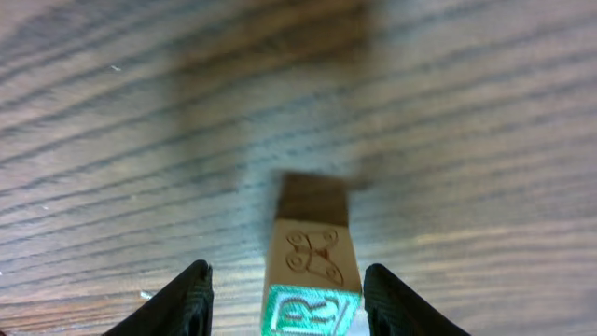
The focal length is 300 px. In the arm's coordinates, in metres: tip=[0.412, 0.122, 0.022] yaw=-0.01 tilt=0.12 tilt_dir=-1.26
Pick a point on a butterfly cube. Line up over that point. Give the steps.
Butterfly cube: pixel (312, 300)
Going straight down, the gripper lands at: (295, 276)
Error right in the picture ≈ 0.005 m
Error up in the picture ≈ -0.006 m
Picture right, in the arm's axes = (cos(yaw), sin(yaw)) = (cos(-0.01), sin(-0.01)) = (1.000, -0.010)
Picture up, in the arm's axes = (-sin(yaw), cos(yaw)) = (0.010, 1.000)
Move = error right × picture right + error up × picture up = 0.005 × (1.000, -0.010) + (-0.006) × (0.010, 1.000) = (0.005, -0.006) m
Target = tip + move = (0.412, 0.122) + (0.005, -0.006) = (0.417, 0.116) m
Distance to move = √(0.005² + (-0.006)²) = 0.008 m
Lined up before the move (within 0.02 m)? 0.008 < 0.02, so yes
